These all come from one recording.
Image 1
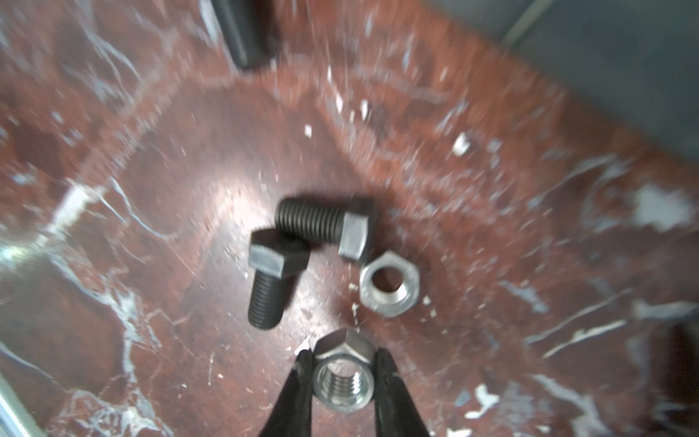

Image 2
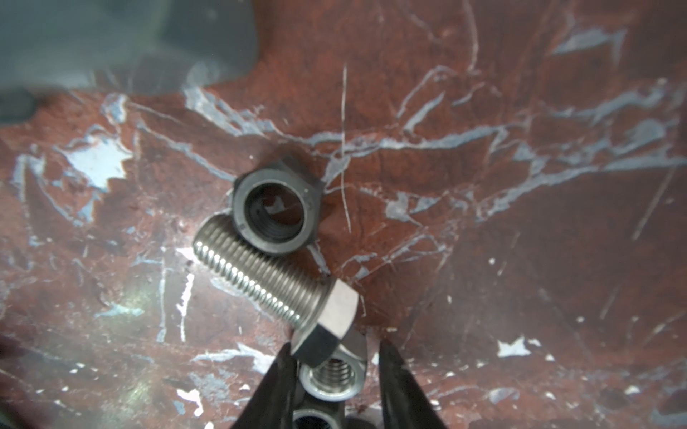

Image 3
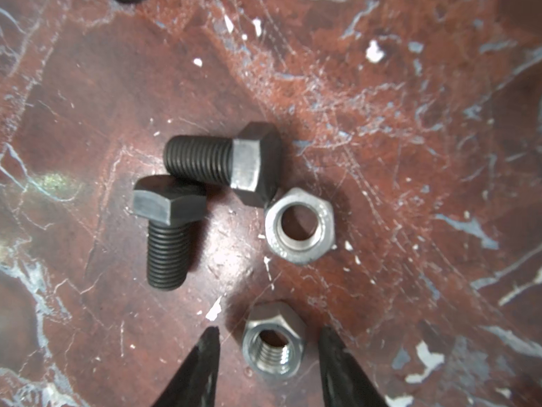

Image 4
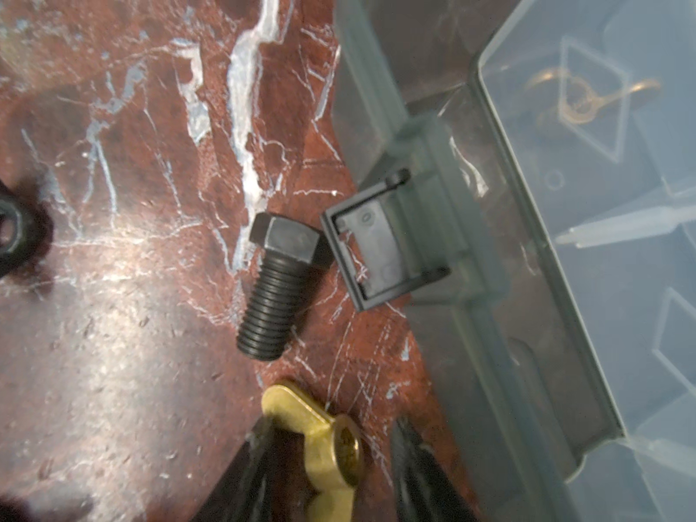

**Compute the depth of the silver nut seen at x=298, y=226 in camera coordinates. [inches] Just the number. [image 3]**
3.7

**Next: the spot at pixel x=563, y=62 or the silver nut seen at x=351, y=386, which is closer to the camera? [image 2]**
spot at pixel x=563, y=62

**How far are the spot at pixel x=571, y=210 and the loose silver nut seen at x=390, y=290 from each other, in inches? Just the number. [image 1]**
3.1

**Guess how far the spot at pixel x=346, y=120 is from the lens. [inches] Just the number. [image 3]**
3.4

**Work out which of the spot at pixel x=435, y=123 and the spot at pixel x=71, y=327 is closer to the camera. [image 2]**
spot at pixel x=435, y=123

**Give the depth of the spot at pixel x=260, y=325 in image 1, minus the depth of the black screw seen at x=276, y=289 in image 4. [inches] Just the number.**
0.9

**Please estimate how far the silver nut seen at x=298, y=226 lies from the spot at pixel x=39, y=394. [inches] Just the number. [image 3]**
6.9

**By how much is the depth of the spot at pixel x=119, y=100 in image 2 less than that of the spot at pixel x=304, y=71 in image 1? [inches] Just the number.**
1.4

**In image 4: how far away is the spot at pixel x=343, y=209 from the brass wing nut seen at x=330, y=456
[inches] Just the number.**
2.6

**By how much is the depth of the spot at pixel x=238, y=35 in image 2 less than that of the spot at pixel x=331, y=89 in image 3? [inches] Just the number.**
0.9

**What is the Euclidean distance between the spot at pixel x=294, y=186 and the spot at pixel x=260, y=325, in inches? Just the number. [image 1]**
2.3

